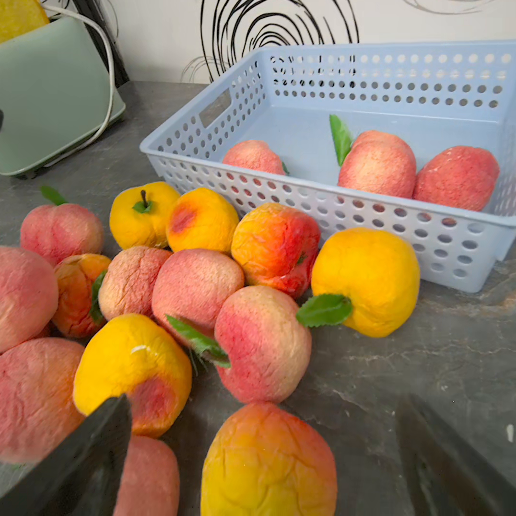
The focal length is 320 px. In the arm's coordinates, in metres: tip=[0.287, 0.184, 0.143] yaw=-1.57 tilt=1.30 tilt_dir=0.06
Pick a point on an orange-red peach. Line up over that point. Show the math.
Orange-red peach: at (269, 464)
Going straight down, the gripper lands at: (301, 474)
Offset right in the picture ~ -0.014 m
Offset up in the picture ~ 0.003 m
Picture right, in the arm's axes = (cos(yaw), sin(yaw)) = (cos(-1.57), sin(-1.57)) = (0.001, -1.000)
Picture up, in the arm's axes = (-sin(yaw), cos(yaw)) = (1.000, 0.001)
Move = offset right * picture right + offset up * picture up = -0.014 * (0.001, -1.000) + 0.003 * (1.000, 0.001) = (0.003, 0.014) m
Goal = tip + move = (0.287, 0.184) + (0.003, 0.014) = (0.290, 0.198) m
Distance to move = sqrt(0.003**2 + 0.014**2) = 0.014 m
Lined up to begin with (within 0.02 m)? 0.014 < 0.02, so yes
